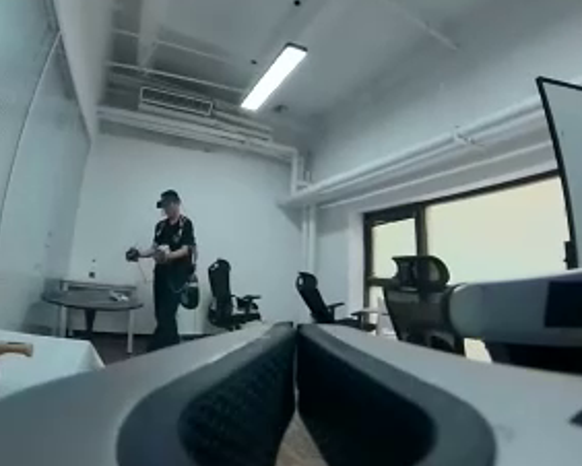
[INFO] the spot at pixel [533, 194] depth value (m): 2.41
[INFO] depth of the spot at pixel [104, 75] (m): 3.06
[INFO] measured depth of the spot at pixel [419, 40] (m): 2.77
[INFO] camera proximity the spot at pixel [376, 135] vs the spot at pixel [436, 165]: spot at pixel [436, 165]
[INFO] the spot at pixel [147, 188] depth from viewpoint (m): 3.83
